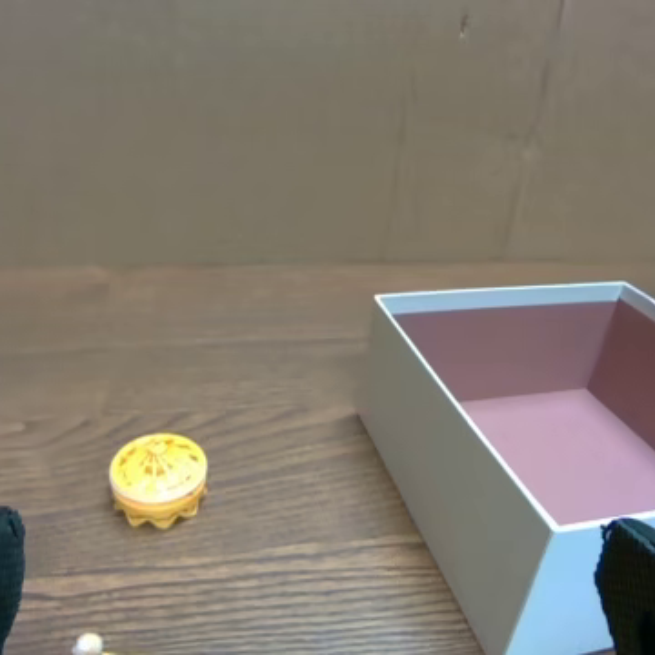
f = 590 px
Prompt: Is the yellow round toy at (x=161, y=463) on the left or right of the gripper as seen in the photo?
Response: Left.

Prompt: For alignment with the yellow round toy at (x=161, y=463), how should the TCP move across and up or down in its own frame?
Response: Left 8.2 centimeters, down 13.2 centimeters.

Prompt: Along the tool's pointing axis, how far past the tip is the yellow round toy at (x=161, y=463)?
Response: 18.4 centimeters.

